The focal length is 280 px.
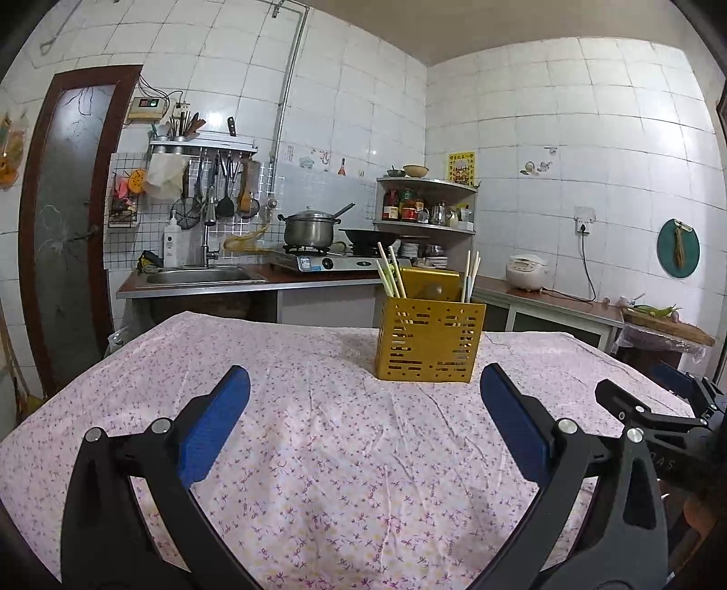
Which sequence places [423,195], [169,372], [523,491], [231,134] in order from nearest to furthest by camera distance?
[523,491]
[169,372]
[231,134]
[423,195]

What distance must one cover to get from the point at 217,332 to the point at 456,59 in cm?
280.4

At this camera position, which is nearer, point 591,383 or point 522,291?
point 591,383

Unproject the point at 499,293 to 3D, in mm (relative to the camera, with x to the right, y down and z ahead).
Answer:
(676, 21, 1279)

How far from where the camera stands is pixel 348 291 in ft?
4.412

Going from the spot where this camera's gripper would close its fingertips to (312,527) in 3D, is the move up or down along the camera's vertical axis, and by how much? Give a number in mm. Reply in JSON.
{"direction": "down", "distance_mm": 145}

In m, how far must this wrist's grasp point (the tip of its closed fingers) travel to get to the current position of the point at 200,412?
0.078

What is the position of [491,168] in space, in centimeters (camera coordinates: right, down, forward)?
(95.7, -90.1, 179.4)

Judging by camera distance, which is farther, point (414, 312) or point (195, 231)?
point (195, 231)

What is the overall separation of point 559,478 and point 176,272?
51.36 inches

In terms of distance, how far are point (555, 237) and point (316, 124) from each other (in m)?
1.711

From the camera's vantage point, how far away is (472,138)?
1881mm

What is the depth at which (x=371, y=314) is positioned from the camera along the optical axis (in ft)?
4.849

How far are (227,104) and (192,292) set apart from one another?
1.138 m

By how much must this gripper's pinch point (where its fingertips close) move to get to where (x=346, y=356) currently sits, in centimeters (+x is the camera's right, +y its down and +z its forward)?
(-2.8, 8.0, 33.9)

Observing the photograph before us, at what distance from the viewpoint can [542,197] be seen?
4.996 feet

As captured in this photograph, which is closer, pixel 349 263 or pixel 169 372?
pixel 169 372

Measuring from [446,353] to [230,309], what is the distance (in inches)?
34.80

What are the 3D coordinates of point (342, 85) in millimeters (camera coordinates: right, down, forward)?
(-141, -1455, 1613)

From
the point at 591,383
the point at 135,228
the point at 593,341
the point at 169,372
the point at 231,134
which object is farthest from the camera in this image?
the point at 231,134

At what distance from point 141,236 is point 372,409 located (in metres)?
1.435

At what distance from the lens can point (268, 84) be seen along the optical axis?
130.3 centimetres

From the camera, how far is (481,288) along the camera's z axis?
1363mm

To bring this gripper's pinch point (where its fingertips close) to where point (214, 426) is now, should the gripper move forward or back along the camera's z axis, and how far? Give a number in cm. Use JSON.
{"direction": "back", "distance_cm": 5.5}

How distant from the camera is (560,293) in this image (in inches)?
57.65

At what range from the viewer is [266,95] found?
132.2cm

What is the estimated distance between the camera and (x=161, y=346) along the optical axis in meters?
0.382
